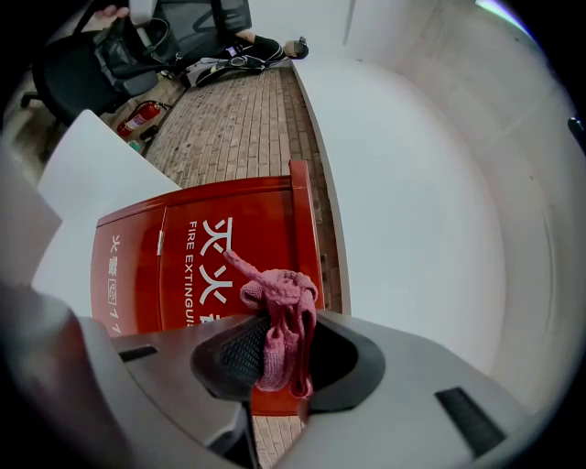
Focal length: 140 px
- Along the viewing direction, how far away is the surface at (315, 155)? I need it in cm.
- I'd say 68.3 cm.
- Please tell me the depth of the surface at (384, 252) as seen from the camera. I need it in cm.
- Looks like 44.1 cm.
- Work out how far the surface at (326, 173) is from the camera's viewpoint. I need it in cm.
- The camera is 56.4 cm from the surface at (326, 173).
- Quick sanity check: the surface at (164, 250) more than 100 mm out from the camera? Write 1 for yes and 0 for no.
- 1
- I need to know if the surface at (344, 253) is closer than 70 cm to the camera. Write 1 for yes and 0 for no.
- 1
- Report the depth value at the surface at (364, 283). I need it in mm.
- Maybe 421 mm.
